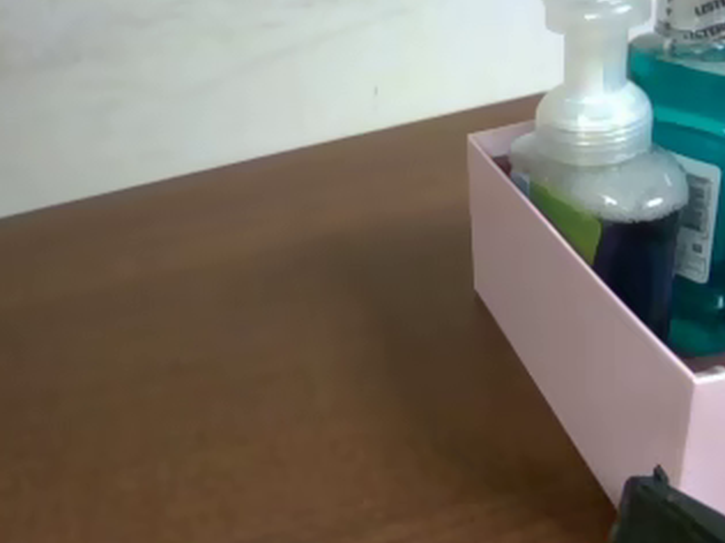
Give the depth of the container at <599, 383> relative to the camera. About 11 inches
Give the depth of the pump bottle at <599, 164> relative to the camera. About 12 inches
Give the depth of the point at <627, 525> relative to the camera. About 4 inches
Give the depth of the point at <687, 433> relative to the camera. About 9 inches
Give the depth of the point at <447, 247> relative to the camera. About 19 inches
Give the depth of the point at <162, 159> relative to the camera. About 24 inches
